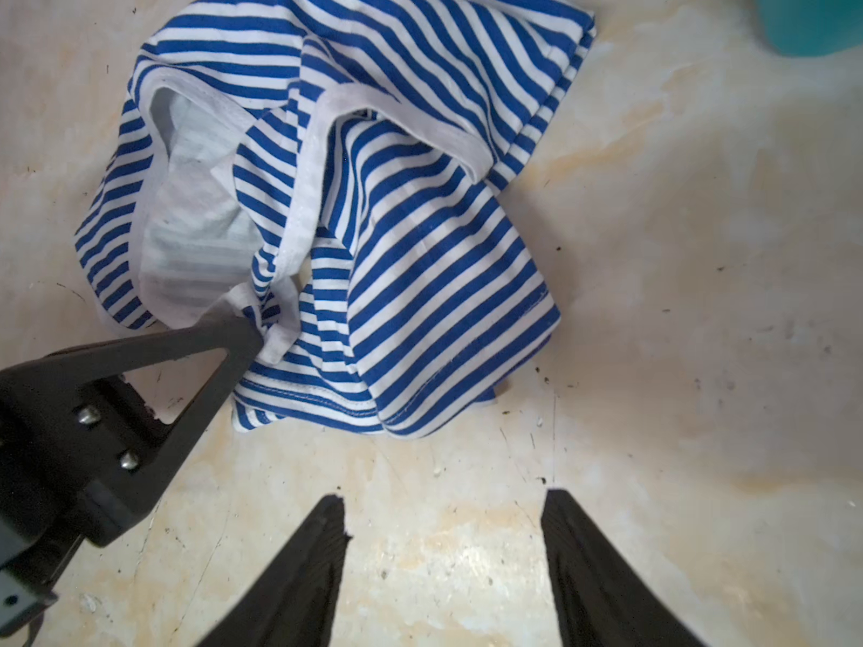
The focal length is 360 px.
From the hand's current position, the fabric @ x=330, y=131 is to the left.
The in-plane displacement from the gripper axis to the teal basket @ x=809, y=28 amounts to 4.8 in to the right and 4.5 in up.
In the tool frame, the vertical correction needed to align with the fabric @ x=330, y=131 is 3.4 in up.
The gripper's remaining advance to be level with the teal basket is 3.4 in.
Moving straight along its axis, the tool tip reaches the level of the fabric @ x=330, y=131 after 3.8 in.
